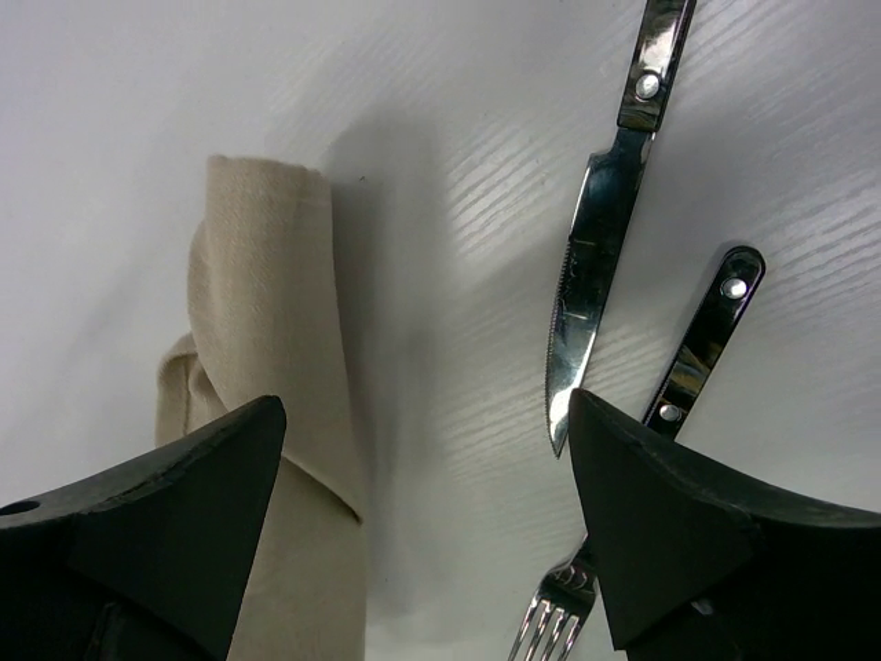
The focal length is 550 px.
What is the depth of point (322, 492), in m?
0.217
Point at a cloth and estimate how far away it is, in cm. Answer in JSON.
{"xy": [262, 292], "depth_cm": 17.9}
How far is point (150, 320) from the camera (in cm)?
28.3
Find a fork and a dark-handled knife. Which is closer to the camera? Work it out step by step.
Fork: pixel (560, 605), depth ≈ 23.9 cm
Dark-handled knife: pixel (610, 186), depth ≈ 17.1 cm
Compare the depths: 17.1 < 23.9
Closer: dark-handled knife
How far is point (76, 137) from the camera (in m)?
0.258
